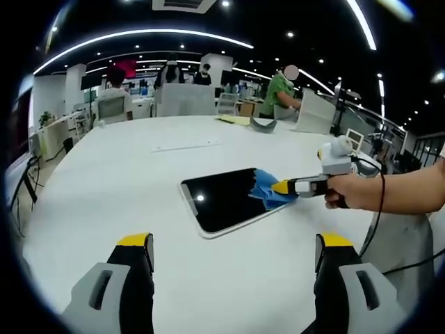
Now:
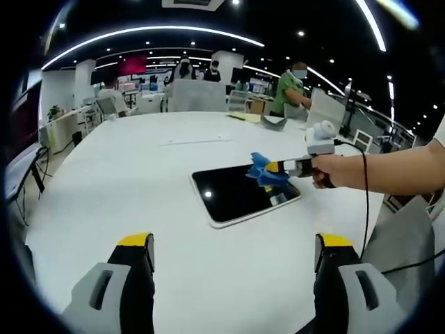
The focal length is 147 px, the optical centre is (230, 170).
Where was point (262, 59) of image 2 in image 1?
[251, 61]
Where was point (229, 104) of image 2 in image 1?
[218, 107]
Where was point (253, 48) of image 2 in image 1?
[242, 50]
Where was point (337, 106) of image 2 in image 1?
[328, 106]
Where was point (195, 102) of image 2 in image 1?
[184, 106]
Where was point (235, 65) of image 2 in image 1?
[224, 68]
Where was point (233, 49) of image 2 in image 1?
[223, 52]
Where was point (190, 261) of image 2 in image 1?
[182, 273]
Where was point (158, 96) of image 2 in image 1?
[147, 100]
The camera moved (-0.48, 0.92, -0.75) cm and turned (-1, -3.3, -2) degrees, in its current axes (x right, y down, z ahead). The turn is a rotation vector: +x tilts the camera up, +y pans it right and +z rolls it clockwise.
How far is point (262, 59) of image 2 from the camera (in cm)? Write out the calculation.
Same point in image 1: (251, 61)
Lens distortion: too large to triangulate
Depth ~ 462.8 cm
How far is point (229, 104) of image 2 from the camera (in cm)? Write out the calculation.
Same point in image 1: (218, 107)
Lens distortion: small
Corrected for the turn = (218, 107) rotated by (1, 3.3, 2) degrees = (229, 104)
Disparity in x = 229 - 229 = 0 px, too small to triangulate
Depth ~ 286.0 cm
